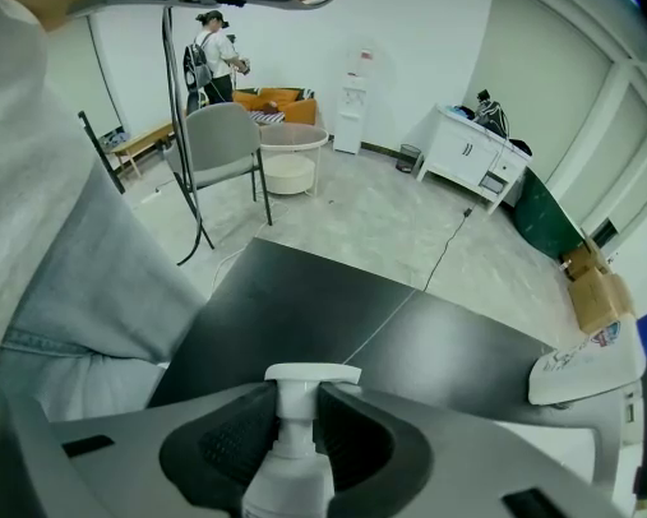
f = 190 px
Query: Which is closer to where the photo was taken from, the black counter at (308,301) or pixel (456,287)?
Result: Should be the black counter at (308,301).
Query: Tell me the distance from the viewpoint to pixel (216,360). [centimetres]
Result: It's 12.2 cm away.
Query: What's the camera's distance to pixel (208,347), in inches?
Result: About 5.0 in.
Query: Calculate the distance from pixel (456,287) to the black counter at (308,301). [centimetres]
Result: approx 153.7 cm
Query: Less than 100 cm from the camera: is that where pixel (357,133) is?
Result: No
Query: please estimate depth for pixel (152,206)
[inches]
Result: The depth is 53.0 in.
